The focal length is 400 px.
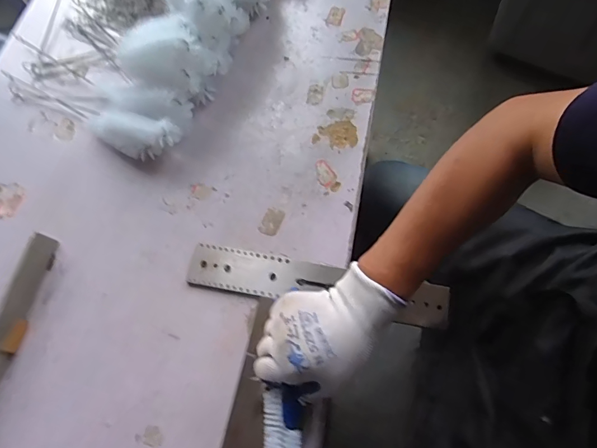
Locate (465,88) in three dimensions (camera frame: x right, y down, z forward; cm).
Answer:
(58.2, -47.2, 137.3)

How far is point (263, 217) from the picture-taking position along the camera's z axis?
0.512 m

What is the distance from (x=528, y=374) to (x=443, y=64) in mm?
1220

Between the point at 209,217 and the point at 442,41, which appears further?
the point at 442,41

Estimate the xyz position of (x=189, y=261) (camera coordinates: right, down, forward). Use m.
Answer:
(-0.129, 0.044, 0.490)

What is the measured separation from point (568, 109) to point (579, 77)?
122.3 cm

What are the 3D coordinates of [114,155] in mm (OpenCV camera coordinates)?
(-241, -90, 546)

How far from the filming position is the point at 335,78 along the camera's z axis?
1.927ft

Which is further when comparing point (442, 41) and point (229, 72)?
point (442, 41)

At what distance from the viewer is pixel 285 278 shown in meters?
0.469

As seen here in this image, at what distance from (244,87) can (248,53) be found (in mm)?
65

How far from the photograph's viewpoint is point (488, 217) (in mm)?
361

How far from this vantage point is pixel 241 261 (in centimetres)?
48.3

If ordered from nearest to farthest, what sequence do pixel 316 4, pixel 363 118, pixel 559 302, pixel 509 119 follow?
pixel 509 119, pixel 559 302, pixel 363 118, pixel 316 4

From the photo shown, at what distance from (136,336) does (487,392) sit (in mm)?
426

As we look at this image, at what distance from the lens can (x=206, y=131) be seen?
1.851 feet

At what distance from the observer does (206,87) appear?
0.579 metres

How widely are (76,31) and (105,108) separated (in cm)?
22.2

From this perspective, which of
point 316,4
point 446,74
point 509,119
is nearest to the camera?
point 509,119

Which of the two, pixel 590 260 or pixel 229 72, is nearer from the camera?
pixel 590 260

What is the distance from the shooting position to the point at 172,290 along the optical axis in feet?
1.582

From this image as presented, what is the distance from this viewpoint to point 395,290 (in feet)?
1.225
